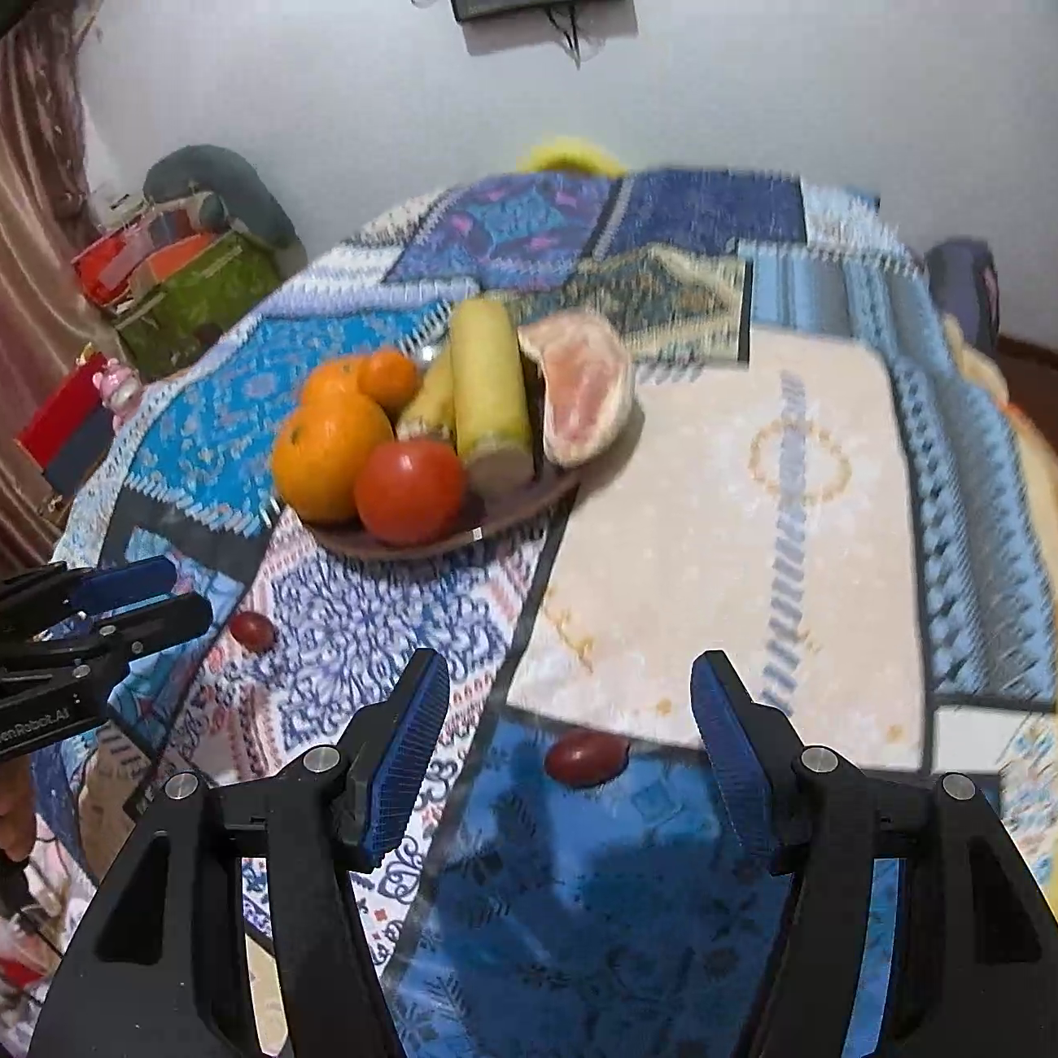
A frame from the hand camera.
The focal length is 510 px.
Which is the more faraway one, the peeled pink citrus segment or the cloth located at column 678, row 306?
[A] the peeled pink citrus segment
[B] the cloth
B
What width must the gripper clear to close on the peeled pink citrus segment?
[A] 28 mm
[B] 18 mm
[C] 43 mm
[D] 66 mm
C
